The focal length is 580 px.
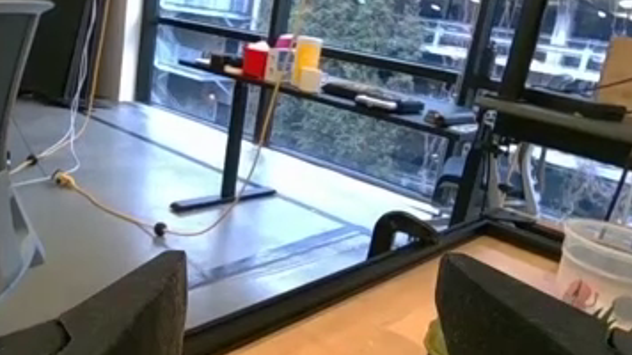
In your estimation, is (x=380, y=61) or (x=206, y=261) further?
(x=380, y=61)

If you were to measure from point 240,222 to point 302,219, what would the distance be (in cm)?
36.6

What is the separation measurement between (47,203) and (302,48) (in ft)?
4.592

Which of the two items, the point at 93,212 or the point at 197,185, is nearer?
the point at 93,212

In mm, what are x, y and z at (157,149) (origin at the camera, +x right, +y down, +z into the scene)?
(-1066, -183, 3764)

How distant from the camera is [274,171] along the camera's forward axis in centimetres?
364.2

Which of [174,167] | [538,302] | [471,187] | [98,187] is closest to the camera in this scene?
[538,302]

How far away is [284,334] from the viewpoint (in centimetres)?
47.3

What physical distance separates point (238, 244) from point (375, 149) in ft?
4.021

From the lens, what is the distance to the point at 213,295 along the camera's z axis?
81.80 inches

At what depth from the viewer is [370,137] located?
3.461 m

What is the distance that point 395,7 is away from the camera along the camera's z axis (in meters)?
3.259

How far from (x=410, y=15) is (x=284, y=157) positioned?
1.251 metres

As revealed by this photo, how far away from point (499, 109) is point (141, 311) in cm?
116.9

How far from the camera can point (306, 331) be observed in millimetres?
484

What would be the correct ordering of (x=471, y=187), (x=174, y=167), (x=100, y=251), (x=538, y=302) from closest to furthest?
(x=538, y=302)
(x=471, y=187)
(x=100, y=251)
(x=174, y=167)

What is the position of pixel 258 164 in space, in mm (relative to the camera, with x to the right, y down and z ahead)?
(-380, -85, 3703)

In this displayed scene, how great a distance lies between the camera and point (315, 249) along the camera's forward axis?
265.3 cm

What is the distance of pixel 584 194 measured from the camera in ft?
9.027

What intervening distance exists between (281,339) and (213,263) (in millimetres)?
1907

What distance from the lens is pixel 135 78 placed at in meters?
4.262

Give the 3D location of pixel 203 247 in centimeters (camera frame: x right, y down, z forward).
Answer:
(-49.0, 30.3, 244.9)

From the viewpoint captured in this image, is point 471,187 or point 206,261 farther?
point 206,261
